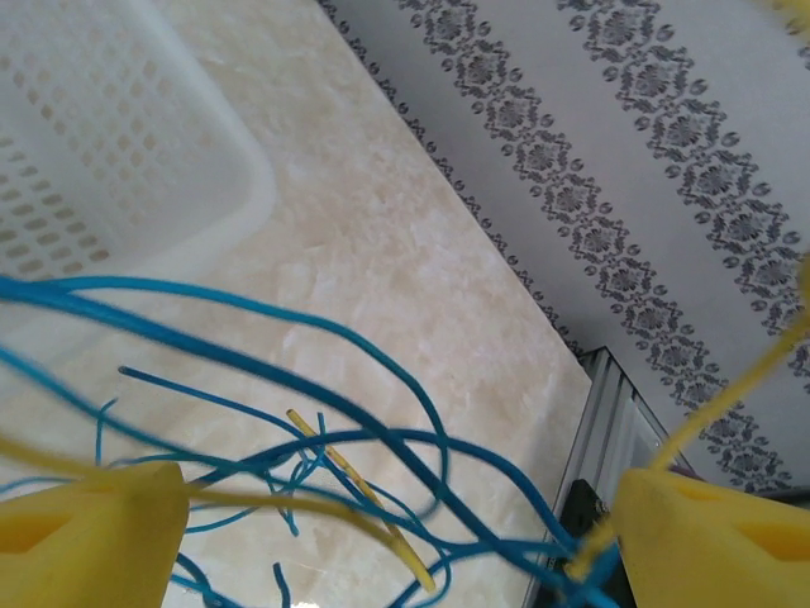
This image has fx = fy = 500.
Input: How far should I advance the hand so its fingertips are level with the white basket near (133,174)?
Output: 20.1 cm.
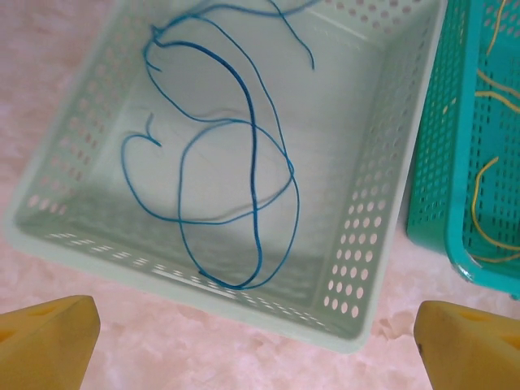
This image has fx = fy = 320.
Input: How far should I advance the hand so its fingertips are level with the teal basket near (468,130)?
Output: 17.7 cm.
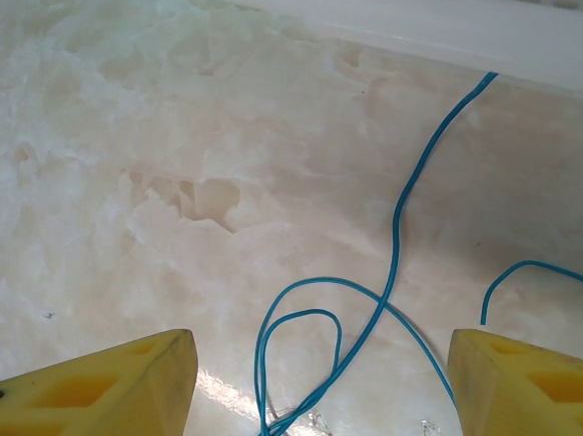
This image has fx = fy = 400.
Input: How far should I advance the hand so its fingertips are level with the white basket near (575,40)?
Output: 2.0 cm.
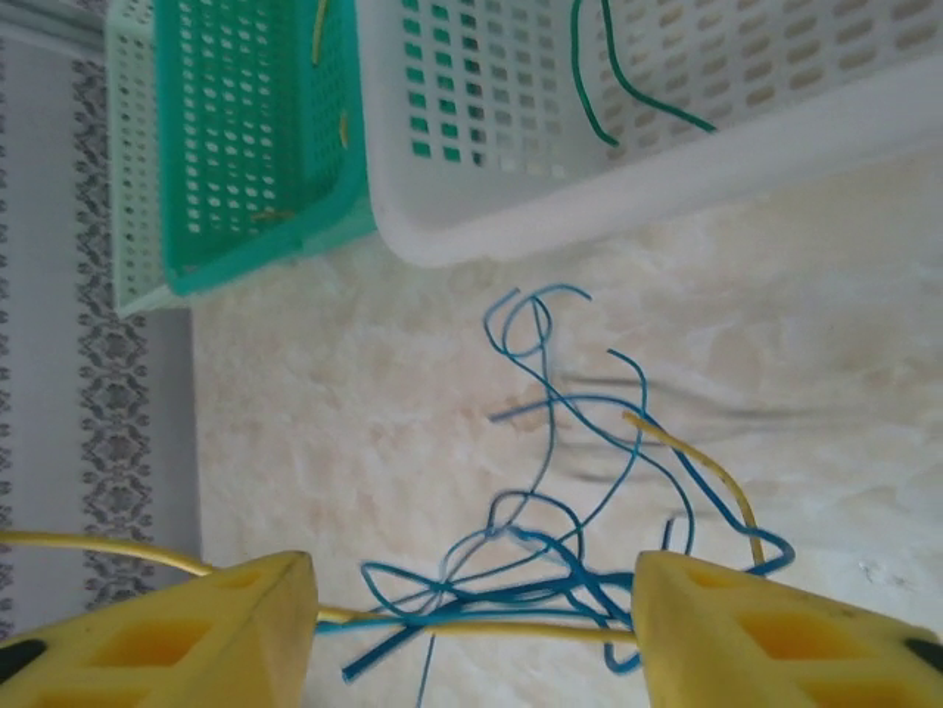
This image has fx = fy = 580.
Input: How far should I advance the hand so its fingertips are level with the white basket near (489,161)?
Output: 19.1 cm.
